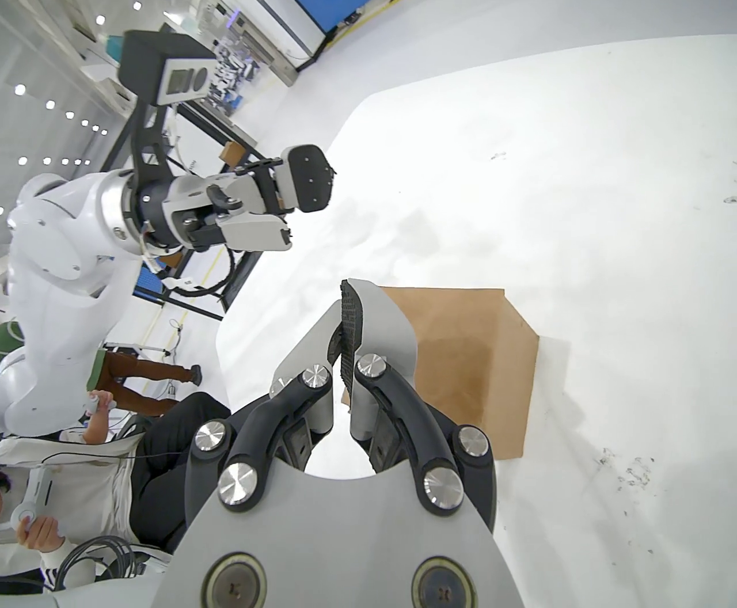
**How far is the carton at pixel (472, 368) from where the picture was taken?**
Roughly 4.9 in

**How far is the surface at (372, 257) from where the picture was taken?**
Roughly 13.1 in

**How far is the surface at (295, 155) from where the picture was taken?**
Roughly 9.2 in

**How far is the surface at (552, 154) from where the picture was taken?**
Roughly 8.7 in

